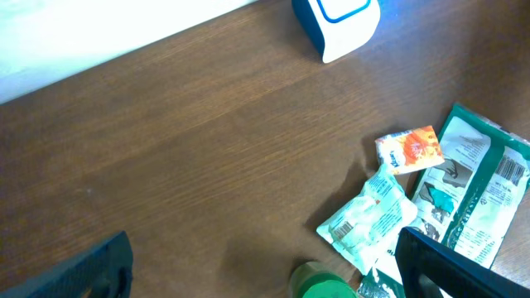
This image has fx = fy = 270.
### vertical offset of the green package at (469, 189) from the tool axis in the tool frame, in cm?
13.7 cm down

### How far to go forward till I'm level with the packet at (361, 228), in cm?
19.1 cm

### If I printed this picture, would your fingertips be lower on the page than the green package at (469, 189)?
yes

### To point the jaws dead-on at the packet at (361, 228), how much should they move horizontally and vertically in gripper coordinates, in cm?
12.1 cm right, then 16.7 cm down

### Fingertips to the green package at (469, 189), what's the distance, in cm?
38.8 cm

